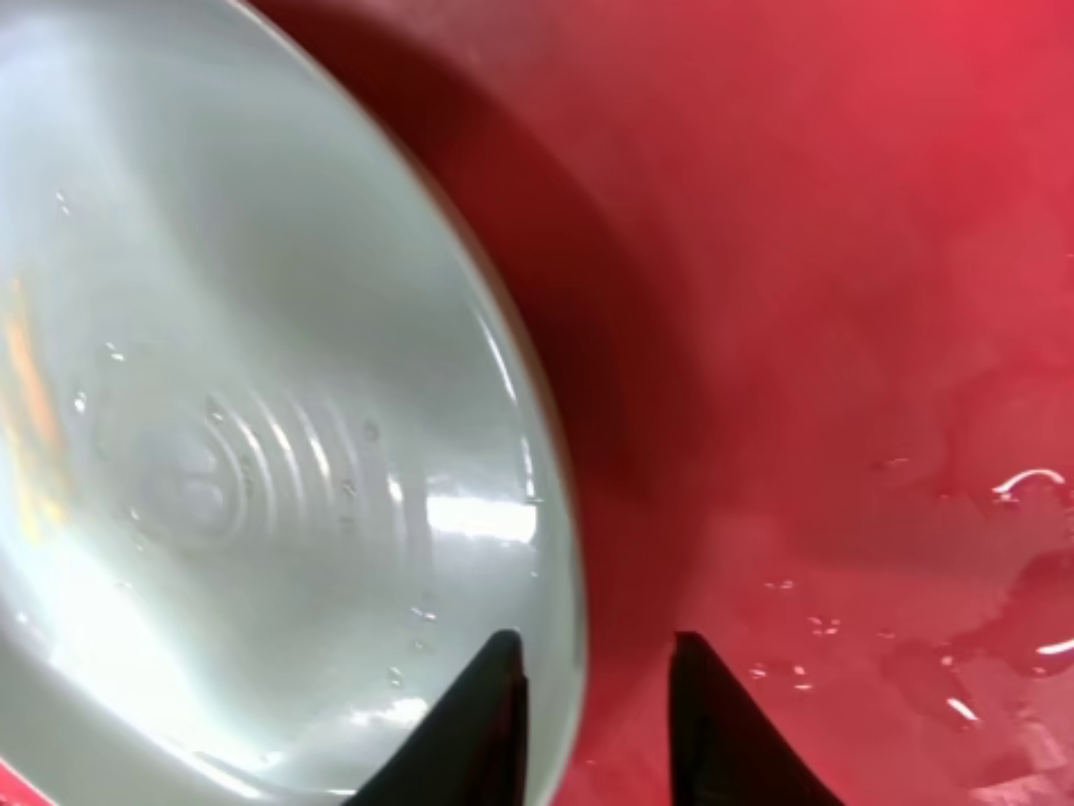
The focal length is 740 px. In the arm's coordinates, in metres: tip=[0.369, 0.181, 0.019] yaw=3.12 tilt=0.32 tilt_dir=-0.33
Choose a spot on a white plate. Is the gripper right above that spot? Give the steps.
White plate: at (223, 496)
Going straight down, the gripper lands at: (646, 560)
Error right in the image ~ -0.082 m
Error up in the image ~ -0.001 m
Image right, in the arm's axes = (cos(yaw), sin(yaw)) = (cos(3.12), sin(3.12)) = (-1.000, 0.022)
Image up, in the arm's axes = (-sin(yaw), cos(yaw)) = (-0.022, -1.000)
Move = error right * image right + error up * image up = -0.082 * (-1.000, 0.022) + (-0.001) * (-0.022, -1.000) = (0.082, -0.001) m
Target = tip + move = (0.369, 0.181) + (0.082, -0.001) = (0.451, 0.180) m
Distance to move = sqrt(0.082**2 + (-0.001)**2) = 0.082 m
Lined up (within 0.02 m)? 0.082 >= 0.02, so no
